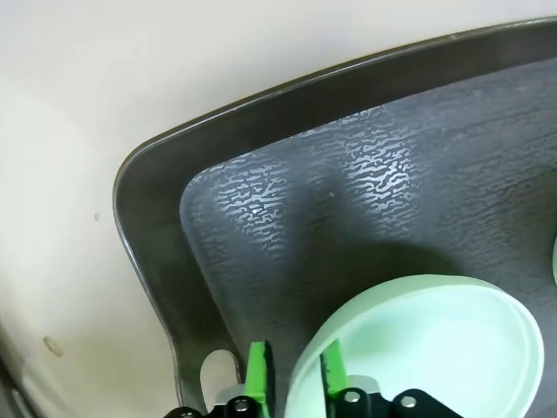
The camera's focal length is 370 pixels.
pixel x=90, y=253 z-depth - 0.159 metres.
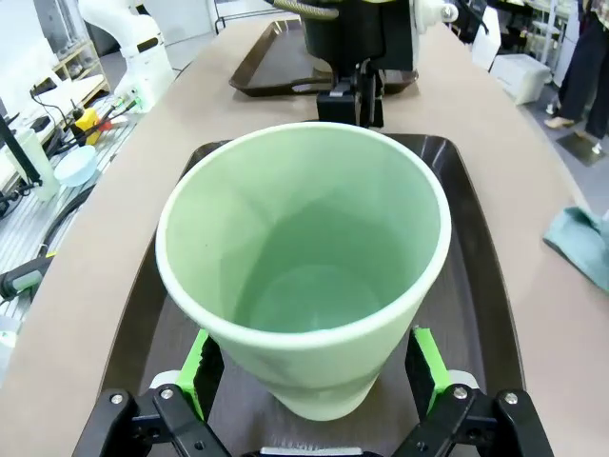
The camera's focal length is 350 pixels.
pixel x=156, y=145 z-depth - 0.439 metres.
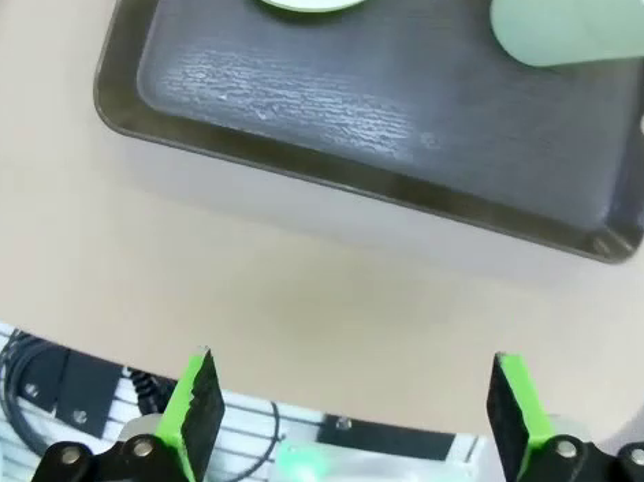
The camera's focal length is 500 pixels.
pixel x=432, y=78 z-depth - 0.299 metres.
